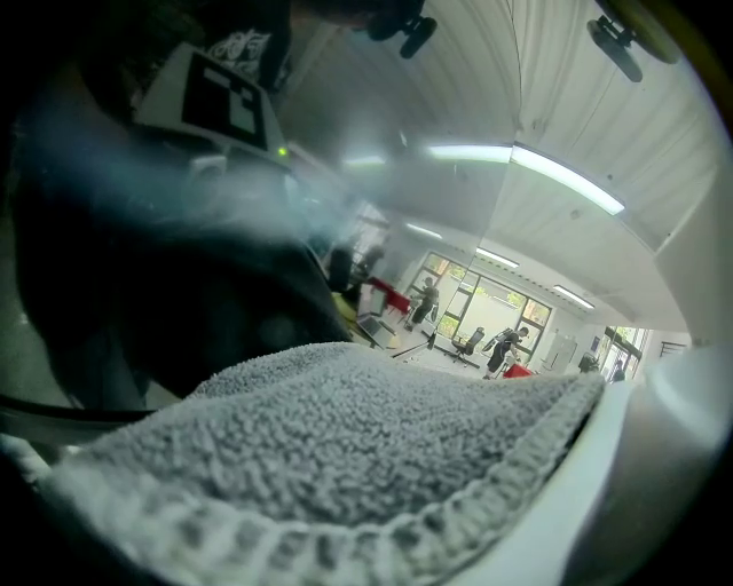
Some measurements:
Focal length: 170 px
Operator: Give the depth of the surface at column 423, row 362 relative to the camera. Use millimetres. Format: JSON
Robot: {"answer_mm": 3624}
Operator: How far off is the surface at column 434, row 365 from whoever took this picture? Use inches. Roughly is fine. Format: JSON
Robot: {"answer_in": 143}
